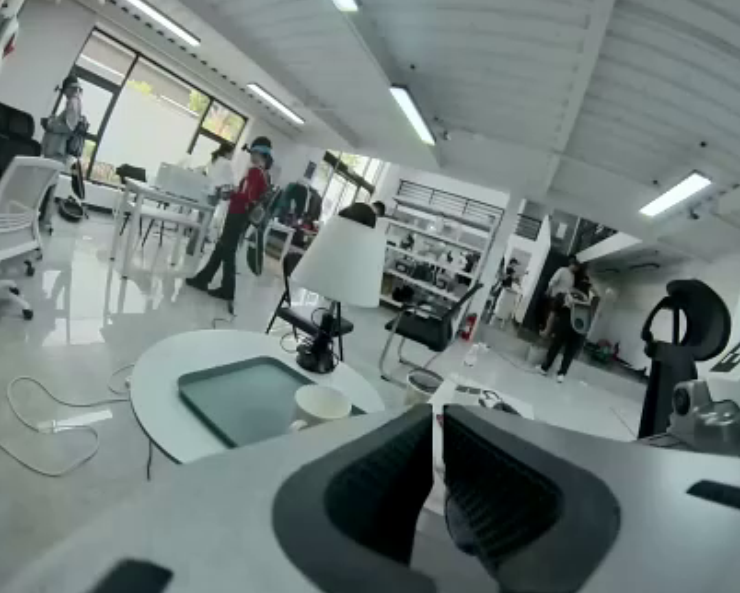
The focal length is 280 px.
Operator: For this photo, is the spot at (240, 54) or the spot at (520, 85) closer to the camera?
Robot: Of the spot at (240, 54) and the spot at (520, 85), the shallower in depth is the spot at (520, 85).
Operator: Is the spot at (269, 58) more in the foreground than the spot at (310, 91)?
Robot: Yes.
Operator: the depth at the spot at (221, 87)?
Robot: Seen from the camera, the spot at (221, 87) lies at a depth of 3.80 meters.
Operator: Distance of the spot at (221, 87) relative to the spot at (648, 185)?
Robot: The direct distance between the spot at (648, 185) and the spot at (221, 87) works out to 6.34 meters.
Operator: Estimate depth: the spot at (453, 19).
Robot: Along the camera's viewing axis, the spot at (453, 19) is 1.45 meters out.
Operator: depth of the spot at (648, 185)
Robot: The camera sees the spot at (648, 185) at a depth of 1.98 meters.
Operator: Roughly how far is the spot at (310, 91) from the spot at (269, 58) in the actual scene?
Robot: From the spot at (310, 91) to the spot at (269, 58) it is 0.74 meters.
Operator: how far the spot at (453, 19) from the spot at (240, 54)
Robot: The spot at (453, 19) and the spot at (240, 54) sit about 2.90 meters from each other.
